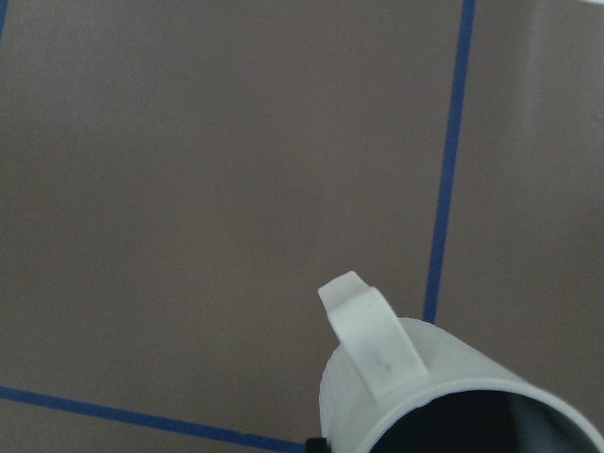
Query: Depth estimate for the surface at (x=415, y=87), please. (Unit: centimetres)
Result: 36.2cm, roughly.
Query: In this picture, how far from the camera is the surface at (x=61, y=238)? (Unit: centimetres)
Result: Roughly 37.3cm.
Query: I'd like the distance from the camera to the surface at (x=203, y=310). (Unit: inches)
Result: 14.3in.
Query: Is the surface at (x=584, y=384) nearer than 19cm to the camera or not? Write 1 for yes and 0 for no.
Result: 0
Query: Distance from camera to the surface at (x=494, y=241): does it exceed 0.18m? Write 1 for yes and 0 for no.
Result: 1
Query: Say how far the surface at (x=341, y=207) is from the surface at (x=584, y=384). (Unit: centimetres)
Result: Estimated: 23.6cm.
